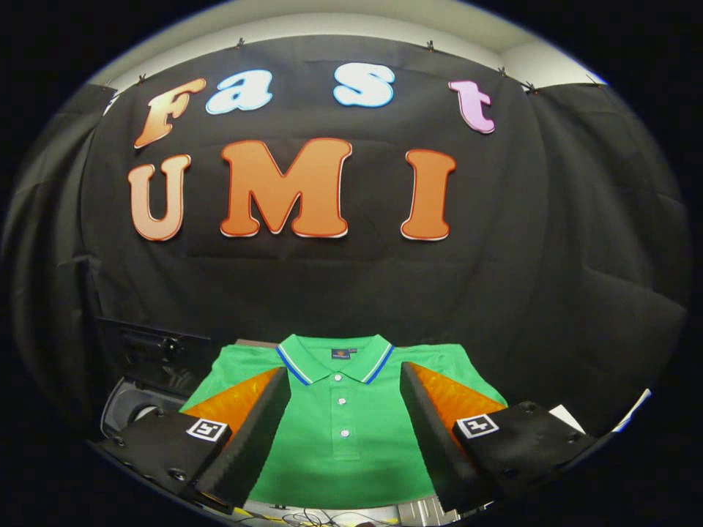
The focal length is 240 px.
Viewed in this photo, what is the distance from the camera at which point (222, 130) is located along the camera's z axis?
553mm

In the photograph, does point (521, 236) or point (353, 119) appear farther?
point (521, 236)

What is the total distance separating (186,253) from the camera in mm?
651

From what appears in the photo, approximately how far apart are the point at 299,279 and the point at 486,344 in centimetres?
86.1

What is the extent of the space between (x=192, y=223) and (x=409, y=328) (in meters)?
0.85

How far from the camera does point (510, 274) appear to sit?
792mm

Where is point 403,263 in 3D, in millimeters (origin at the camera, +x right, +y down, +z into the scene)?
(164, 1, 740)

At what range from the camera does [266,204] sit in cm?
63.6

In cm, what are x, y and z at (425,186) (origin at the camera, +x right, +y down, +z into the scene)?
(23.1, -27.8, 68.0)

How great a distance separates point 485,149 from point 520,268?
556mm

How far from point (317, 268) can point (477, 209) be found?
591 millimetres

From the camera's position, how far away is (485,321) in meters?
0.84

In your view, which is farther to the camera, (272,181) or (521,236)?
(521,236)

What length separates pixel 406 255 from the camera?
0.73 metres

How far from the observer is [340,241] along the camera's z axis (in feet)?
2.30

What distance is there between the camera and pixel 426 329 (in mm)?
818

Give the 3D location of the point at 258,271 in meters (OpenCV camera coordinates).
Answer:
(-0.293, 0.030, 0.702)

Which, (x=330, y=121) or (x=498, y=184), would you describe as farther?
(x=498, y=184)

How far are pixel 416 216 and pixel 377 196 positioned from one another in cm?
14.0

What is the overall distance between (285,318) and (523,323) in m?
1.01

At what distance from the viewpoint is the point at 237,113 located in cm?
54.4
